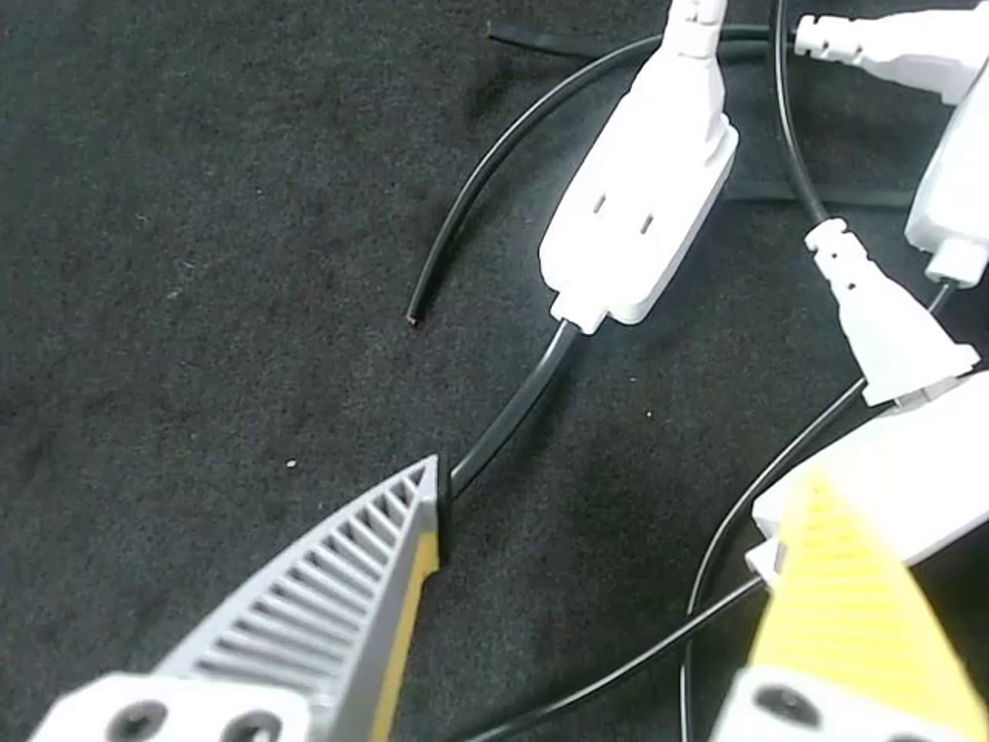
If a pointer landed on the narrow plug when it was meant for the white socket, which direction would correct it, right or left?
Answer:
left
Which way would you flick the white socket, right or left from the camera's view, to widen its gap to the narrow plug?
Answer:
left
